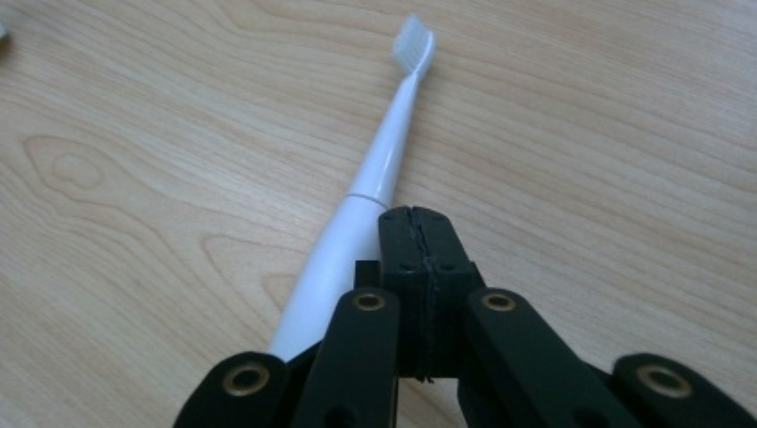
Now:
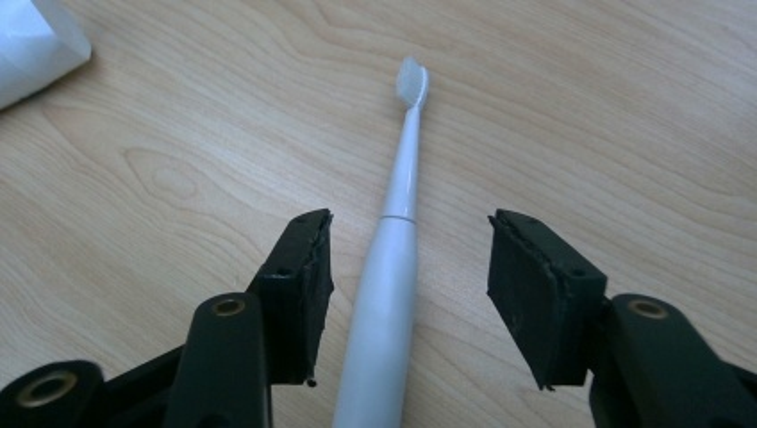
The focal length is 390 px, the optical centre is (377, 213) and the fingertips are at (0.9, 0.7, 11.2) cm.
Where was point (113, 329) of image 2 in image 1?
out of view
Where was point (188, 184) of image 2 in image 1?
[93, 172]
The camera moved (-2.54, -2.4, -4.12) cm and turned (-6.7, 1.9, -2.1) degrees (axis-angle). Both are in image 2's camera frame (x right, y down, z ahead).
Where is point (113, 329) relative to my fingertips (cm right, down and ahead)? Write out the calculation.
Same point in image 1: out of view, so can't triangulate
Estimated depth ≈ 16.8 cm
Right of the camera = (x − centre x) × depth ÷ focal length = (113 − 377) × 16.8 ÷ 390 = -11.4 cm
Down from the camera = (y − centre y) × depth ÷ focal length = (329 − 213) × 16.8 ÷ 390 = 5.0 cm
From the fingertips = (right, down, depth) − fingertips = (-11.4, 5.0, 16.8) − (0.9, 0.7, 11.2) = (-12.3, 4.3, 5.6) cm
Between the fingers? no
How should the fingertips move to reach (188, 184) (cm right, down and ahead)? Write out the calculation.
Same point in image 1: (93, 172)
Lens distortion: small
With the camera's turn undone = (93, 172) rotated by (6.7, -1.9, 2.1) degrees = (69, 112)
Disparity in x = 69 − 188 = -119 px
Pixels from centre = 69 − 377 = -308 px
Depth = (focal length × move right − pixels from centre × move ahead) ÷ disparity = (390 × (-2.54) − (-308) × (-4.12)) ÷ (-119) = (-990.6 − 1268.96) ÷ (-119) = -2259.56 ÷ (-119) = 19.0 cm
Right of the camera = (x − centre x) × depth ÷ focal length = (188 − 377) × 19.0 ÷ 390 = -9.2 cm
Down from the camera = (y − centre y) × depth ÷ focal length = (184 − 213) × 19.0 ÷ 390 = -1.4 cm
From the fingertips = (right, down, depth) − fingertips = (-9.2, -1.4, 19.0) − (0.9, 0.7, 11.2) = (-10.1, -2.1, 7.8) cm
Between the fingers? no
